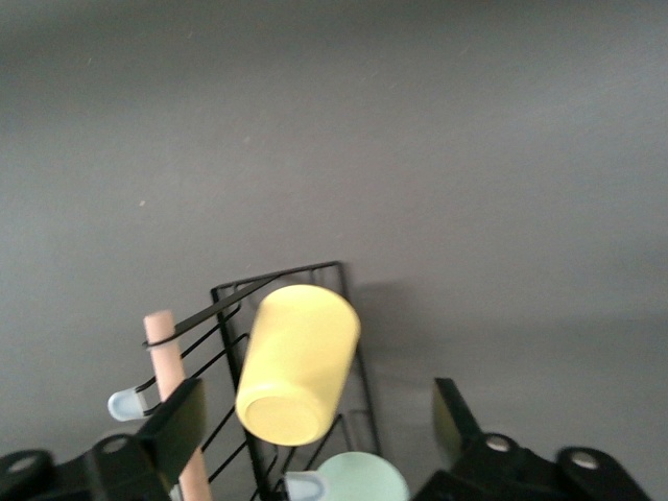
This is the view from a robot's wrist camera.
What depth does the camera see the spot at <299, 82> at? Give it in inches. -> 14.0
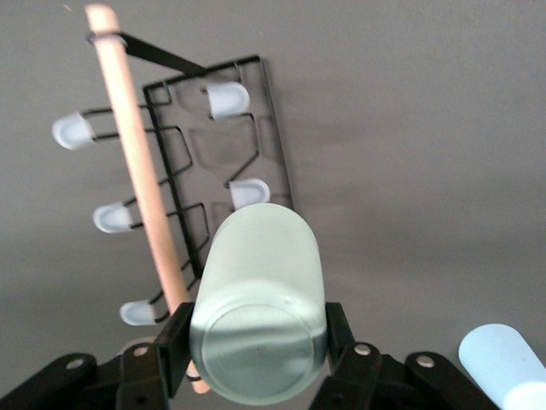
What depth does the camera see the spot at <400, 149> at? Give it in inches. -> 13.7
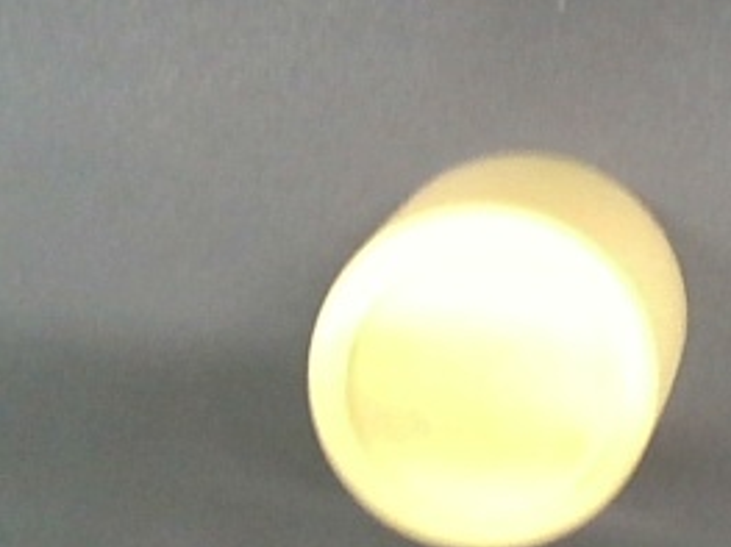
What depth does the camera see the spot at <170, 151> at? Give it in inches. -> 10.6
